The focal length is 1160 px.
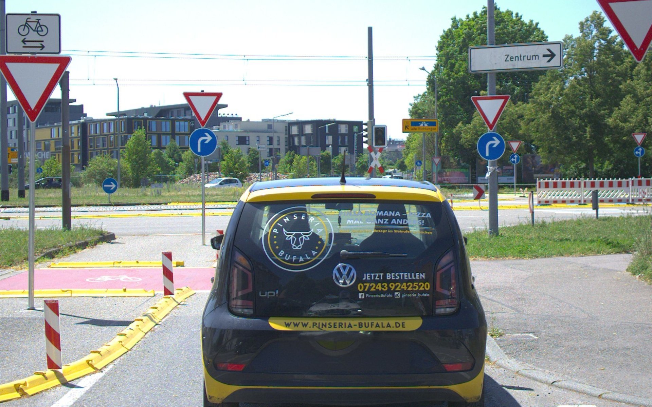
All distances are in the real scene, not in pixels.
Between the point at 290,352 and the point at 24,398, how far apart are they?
107 inches

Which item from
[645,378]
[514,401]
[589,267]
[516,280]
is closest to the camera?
[514,401]

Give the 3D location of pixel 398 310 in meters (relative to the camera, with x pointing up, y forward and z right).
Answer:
(-0.58, 6.11, 0.39)

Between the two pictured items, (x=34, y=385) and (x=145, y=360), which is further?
(x=145, y=360)

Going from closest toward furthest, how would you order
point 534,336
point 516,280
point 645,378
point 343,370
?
1. point 343,370
2. point 645,378
3. point 534,336
4. point 516,280

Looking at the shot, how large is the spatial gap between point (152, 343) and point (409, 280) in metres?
4.77

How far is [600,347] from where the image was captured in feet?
31.5

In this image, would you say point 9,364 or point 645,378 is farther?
point 9,364

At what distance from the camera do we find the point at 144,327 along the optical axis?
10.9 metres

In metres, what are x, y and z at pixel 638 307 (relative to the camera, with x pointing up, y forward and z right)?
(-1.10, 11.95, 3.23)

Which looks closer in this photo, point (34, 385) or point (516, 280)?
point (34, 385)

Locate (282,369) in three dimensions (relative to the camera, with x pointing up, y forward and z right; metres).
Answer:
(-0.88, 6.07, -0.22)

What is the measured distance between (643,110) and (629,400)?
74305 mm

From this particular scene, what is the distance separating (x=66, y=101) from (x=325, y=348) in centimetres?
784

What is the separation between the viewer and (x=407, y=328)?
614 centimetres

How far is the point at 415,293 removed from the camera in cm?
607

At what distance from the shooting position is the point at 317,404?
6.04 m

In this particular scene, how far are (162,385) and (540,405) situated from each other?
106 inches

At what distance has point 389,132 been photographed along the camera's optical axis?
170 feet

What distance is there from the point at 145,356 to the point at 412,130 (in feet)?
177

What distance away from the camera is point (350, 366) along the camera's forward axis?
6017 mm

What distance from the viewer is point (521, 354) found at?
31.4 ft

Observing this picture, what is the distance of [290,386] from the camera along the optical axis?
19.9 feet
